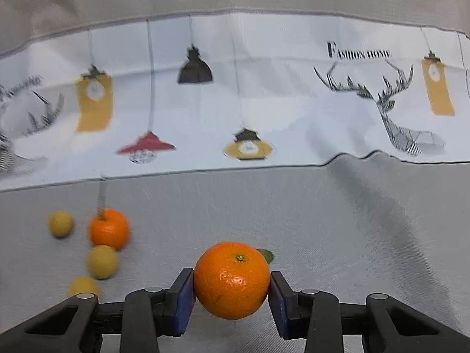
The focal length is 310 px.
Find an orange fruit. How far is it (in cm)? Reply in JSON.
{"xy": [232, 275], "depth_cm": 12.3}
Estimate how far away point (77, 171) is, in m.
0.368
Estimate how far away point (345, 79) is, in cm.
47.2
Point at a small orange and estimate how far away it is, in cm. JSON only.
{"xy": [109, 228], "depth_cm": 25.2}
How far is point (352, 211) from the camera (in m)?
0.287
